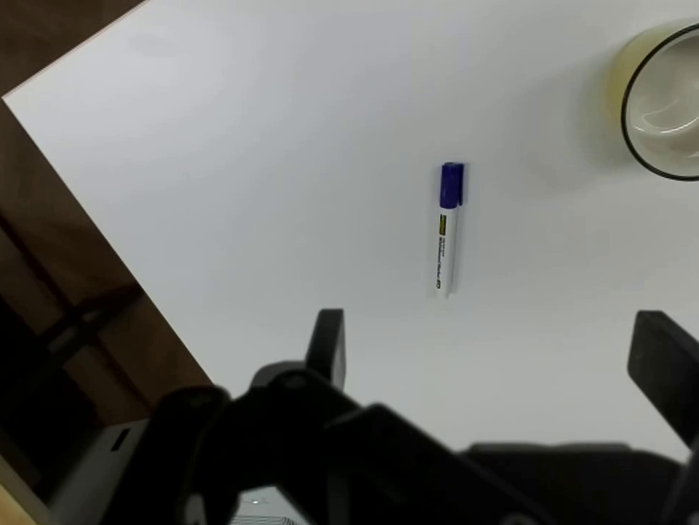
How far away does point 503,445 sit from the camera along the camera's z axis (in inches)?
23.23

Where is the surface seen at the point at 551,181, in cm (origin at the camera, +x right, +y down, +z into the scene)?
(17.3, -6.9, 44.6)

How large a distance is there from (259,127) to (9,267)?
59.86 inches

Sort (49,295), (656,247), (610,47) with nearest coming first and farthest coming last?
1. (610,47)
2. (656,247)
3. (49,295)

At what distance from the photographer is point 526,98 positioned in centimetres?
42.1

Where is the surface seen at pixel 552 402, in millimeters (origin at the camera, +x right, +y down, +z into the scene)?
(214, 149, 549)

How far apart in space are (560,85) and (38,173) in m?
1.490

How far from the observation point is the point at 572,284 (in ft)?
1.585

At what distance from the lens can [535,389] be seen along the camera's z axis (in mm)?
546

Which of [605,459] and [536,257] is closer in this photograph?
[605,459]

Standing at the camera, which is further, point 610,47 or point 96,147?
point 96,147

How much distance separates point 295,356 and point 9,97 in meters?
0.373

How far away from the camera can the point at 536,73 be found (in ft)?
1.348

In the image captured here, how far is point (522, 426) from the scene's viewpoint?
22.56 inches

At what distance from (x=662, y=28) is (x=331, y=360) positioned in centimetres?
36.1

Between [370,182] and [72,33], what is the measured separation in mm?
1149

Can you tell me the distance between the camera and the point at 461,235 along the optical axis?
48.7cm

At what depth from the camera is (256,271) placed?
0.557m

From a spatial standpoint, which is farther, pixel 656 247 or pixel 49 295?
pixel 49 295

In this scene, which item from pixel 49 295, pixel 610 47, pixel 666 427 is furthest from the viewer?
pixel 49 295

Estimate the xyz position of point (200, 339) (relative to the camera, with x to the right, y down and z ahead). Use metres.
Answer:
(-0.167, 0.087, 0.619)

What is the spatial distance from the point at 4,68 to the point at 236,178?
1.212 metres

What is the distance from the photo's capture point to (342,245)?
1.708 feet
